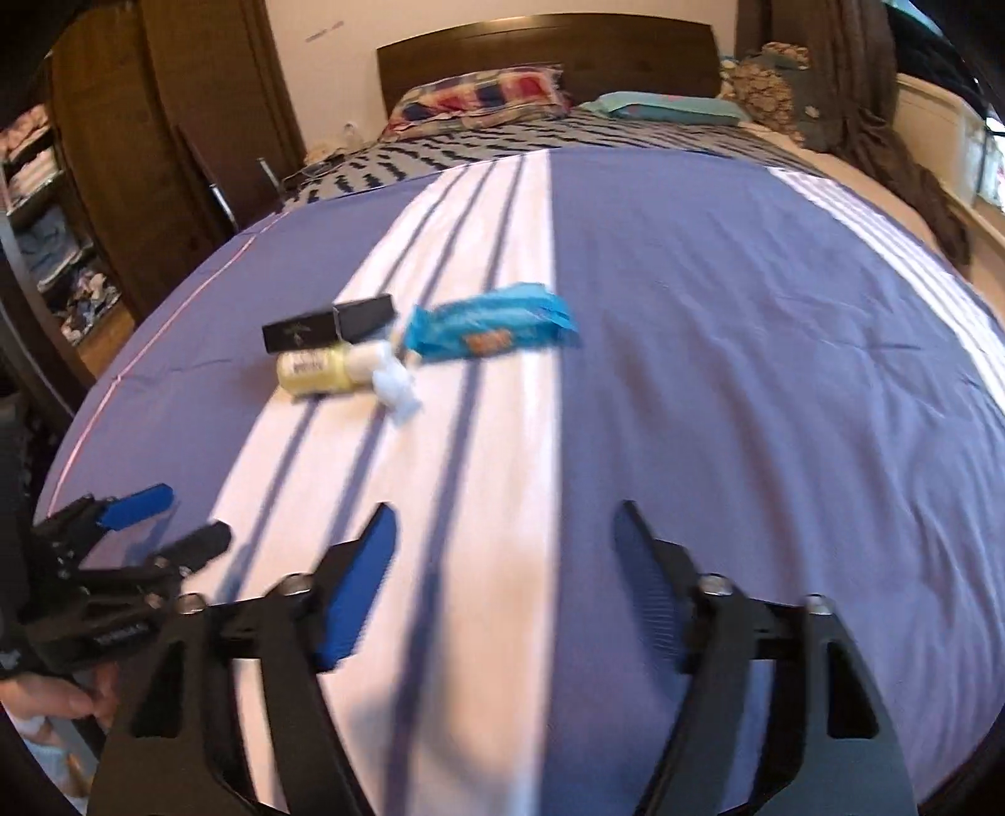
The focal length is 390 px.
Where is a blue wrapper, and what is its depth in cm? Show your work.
Position in the image: (492, 323)
Edge pixels: (403, 334), (569, 309)
Size in pixels = √((569 - 403)² + (334 - 309)²) = 168 px
Real size ≈ 10.2 cm
Distance from the camera = focal length × real size / size in pixels = 390 × 10.2 / 168 = 23.7 cm
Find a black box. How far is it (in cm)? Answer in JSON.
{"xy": [327, 322], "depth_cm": 21.2}
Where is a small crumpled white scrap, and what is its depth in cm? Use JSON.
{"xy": [395, 388], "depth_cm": 19.7}
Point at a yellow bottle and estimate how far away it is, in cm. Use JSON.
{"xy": [313, 371], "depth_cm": 21.9}
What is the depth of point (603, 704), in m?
0.098
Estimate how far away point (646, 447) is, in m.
0.166
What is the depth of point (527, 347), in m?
0.226
